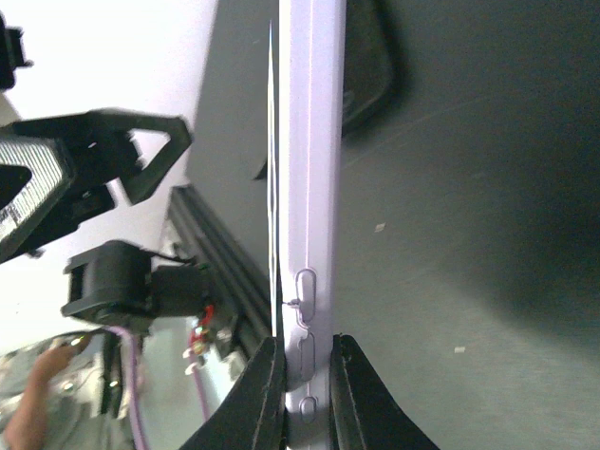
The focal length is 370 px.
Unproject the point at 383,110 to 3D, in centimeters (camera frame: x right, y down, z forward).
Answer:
(5.3, -7.2, 23.5)

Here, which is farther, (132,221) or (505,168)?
(132,221)

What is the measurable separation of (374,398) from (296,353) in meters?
0.02

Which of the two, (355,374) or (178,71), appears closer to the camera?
(355,374)

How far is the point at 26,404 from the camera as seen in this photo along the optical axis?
1.15 metres

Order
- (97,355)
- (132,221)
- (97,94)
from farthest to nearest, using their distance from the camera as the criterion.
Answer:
(97,355)
(132,221)
(97,94)

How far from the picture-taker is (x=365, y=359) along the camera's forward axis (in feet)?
0.25

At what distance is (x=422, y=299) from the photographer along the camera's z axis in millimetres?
198

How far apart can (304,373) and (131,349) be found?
863mm

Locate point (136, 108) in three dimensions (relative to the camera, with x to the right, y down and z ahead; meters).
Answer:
(-0.281, -0.200, 0.633)

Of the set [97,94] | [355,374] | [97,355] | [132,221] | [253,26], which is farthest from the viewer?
[97,355]

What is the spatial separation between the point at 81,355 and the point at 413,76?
153.6 cm

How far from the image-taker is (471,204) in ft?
0.59

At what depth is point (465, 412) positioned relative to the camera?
0.564ft

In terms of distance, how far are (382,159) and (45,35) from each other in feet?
1.90

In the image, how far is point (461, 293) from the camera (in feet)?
0.59

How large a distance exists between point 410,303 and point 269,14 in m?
0.35

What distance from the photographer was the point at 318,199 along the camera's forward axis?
0.239ft

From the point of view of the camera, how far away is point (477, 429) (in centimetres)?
16.7

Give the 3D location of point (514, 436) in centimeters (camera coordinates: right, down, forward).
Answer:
(8.9, 8.8, 15.3)

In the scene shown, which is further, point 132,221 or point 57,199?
point 132,221

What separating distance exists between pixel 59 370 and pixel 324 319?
1548mm

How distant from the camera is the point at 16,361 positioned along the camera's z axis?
126.4cm
